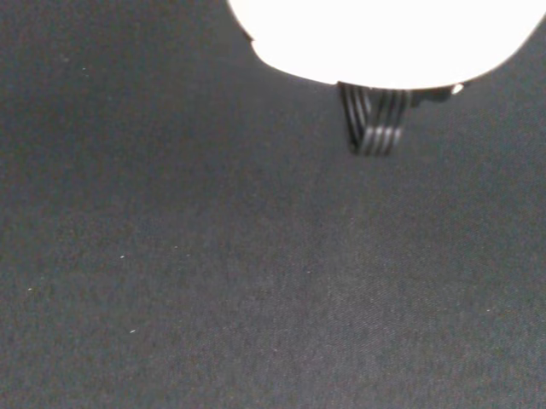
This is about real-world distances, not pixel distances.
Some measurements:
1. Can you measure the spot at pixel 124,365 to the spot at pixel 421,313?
0.124 m
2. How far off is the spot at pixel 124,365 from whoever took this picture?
0.214 m
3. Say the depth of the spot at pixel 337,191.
0.217 m
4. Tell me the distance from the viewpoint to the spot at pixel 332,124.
0.216 m
